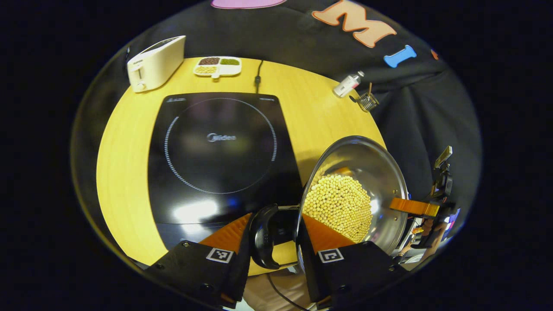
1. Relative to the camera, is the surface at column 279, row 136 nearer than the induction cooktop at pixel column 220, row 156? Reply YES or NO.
NO
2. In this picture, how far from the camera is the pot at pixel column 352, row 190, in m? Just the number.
0.221
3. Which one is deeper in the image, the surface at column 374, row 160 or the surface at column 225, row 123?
surface at column 225, row 123
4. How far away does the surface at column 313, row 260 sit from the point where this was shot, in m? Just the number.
0.065
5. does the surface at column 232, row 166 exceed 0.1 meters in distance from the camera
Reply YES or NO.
YES
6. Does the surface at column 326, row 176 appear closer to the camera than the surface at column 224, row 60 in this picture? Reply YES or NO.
YES
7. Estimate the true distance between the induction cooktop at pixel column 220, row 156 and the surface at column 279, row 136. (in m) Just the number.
0.128
